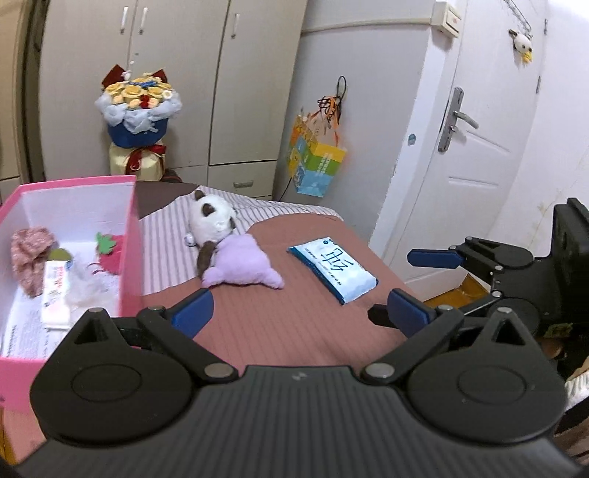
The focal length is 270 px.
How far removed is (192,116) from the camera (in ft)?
3.127

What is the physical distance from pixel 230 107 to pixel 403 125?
2.252 ft

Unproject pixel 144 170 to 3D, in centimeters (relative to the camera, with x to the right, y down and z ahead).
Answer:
(-47.7, -17.7, 75.1)

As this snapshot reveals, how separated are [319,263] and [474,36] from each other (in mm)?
865

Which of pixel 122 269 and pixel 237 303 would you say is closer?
pixel 122 269

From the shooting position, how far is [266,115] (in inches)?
44.54

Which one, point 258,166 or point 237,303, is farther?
point 258,166

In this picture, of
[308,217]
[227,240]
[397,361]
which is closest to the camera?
[397,361]

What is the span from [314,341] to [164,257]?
239mm

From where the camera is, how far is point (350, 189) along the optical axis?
2.983 feet

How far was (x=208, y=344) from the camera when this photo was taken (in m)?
0.267

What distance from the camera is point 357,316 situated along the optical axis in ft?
1.144

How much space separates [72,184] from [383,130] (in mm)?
770

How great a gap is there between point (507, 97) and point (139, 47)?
142.2cm

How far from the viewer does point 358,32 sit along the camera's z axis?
765 mm

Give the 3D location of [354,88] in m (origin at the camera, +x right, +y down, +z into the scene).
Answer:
(0.191, -0.468, 0.833)

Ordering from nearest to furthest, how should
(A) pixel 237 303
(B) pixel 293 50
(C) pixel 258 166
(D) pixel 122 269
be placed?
(D) pixel 122 269 < (A) pixel 237 303 < (B) pixel 293 50 < (C) pixel 258 166

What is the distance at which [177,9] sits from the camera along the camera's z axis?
2.197 ft

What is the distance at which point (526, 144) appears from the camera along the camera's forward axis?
3.456 ft

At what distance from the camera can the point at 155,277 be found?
33.0 centimetres

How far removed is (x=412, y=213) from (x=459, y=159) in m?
0.274

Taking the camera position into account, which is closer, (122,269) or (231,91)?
(122,269)

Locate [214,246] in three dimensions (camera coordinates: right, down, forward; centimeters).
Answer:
(-11.9, 2.7, 37.8)
